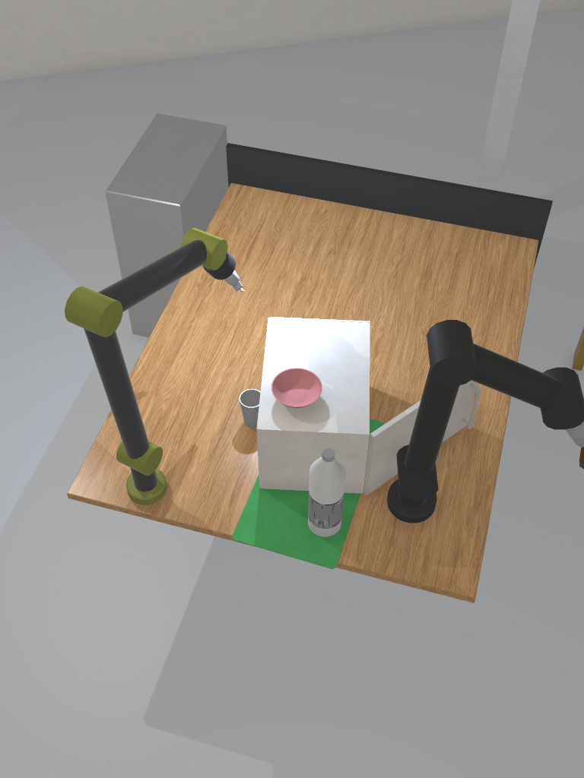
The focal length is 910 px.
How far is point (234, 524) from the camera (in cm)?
238.5
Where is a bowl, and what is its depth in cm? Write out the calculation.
Position in the image: (296, 387)
Endpoints: (271, 387), (322, 387)
Span in the image = 322 - 271 = 51 px
Actual span ~ 12.7 cm
Distance from the camera = focal length * actual span / span in the image = 910 * 12.7 / 51 = 226.6 cm
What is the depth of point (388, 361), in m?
2.747
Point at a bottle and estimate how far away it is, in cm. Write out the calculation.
Position in the image: (325, 494)
Endpoints: (309, 491), (343, 493)
Span in the image = sqrt((343 - 309)**2 + (493 - 491)**2) = 34 px
Actual span ~ 8.3 cm
Distance from the camera = focal length * actual span / span in the image = 910 * 8.3 / 34 = 222.1 cm
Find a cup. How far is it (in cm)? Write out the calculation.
Position in the image: (250, 406)
Endpoints: (249, 389), (249, 427)
Span in the image = 427 - 389 = 38 px
Actual span ~ 10.9 cm
Distance from the camera = focal length * actual span / span in the image = 910 * 10.9 / 38 = 261.0 cm
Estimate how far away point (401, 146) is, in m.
4.485
